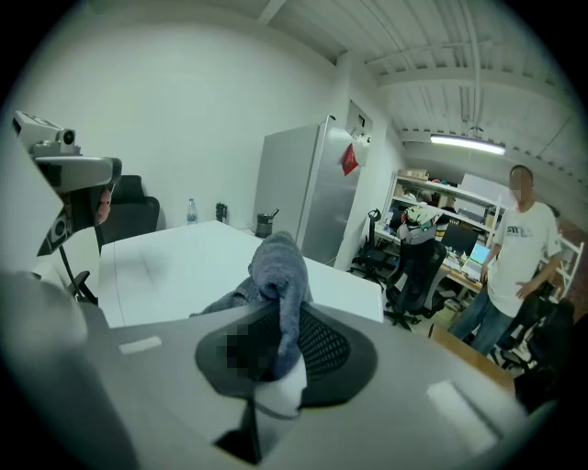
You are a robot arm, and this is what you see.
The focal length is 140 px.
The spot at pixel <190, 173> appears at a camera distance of 80.6 cm.
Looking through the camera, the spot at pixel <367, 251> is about 182.1 cm away.
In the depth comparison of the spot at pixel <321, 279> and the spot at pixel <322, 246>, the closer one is the spot at pixel <321, 279>.
